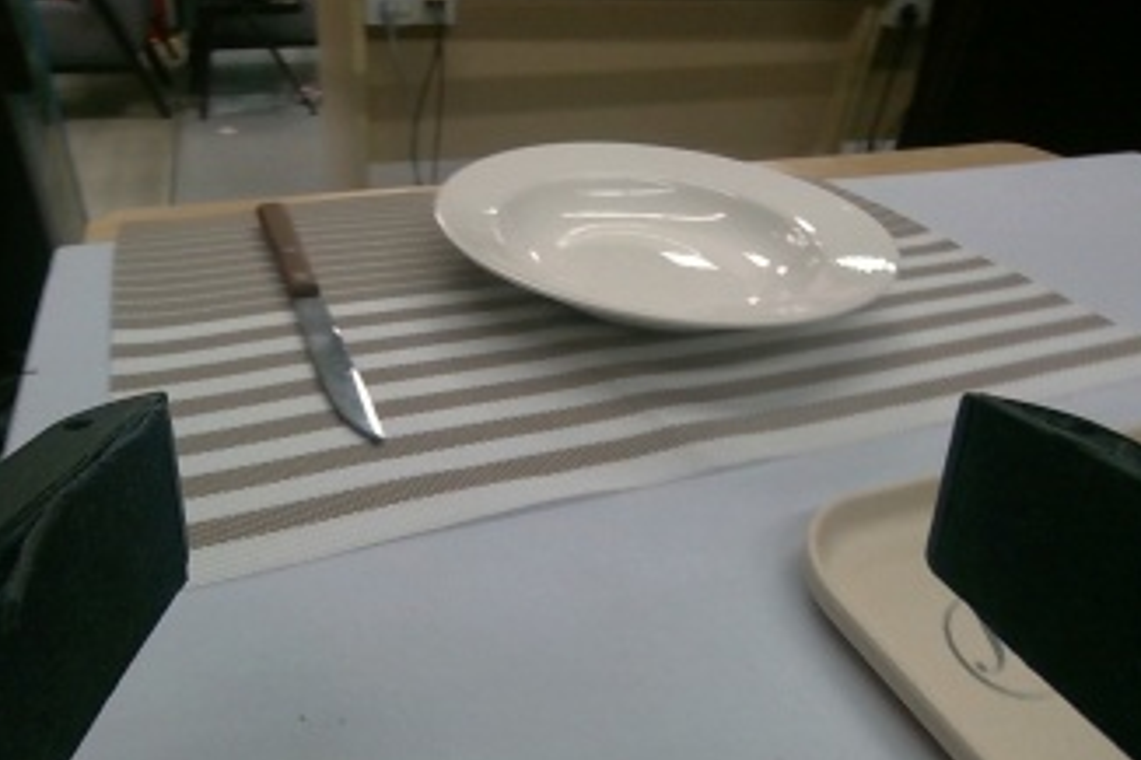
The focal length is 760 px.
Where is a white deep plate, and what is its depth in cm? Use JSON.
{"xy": [670, 239], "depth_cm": 39.6}
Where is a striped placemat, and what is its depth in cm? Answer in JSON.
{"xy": [544, 404], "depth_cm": 28.7}
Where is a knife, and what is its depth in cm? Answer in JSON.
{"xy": [337, 376], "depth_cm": 29.2}
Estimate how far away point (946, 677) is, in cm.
19.4
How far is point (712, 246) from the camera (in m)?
0.393
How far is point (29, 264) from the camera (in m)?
1.298
